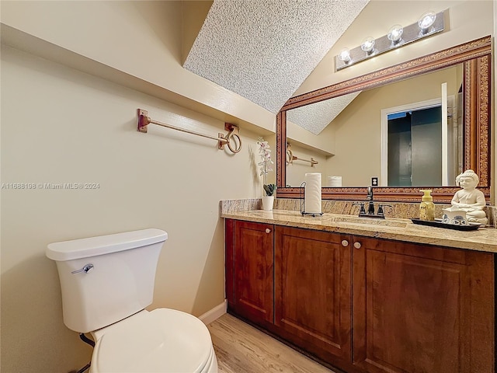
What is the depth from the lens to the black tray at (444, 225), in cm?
113.0
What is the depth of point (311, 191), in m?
1.678
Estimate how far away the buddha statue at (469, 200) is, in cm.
120.4
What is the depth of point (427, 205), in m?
1.331
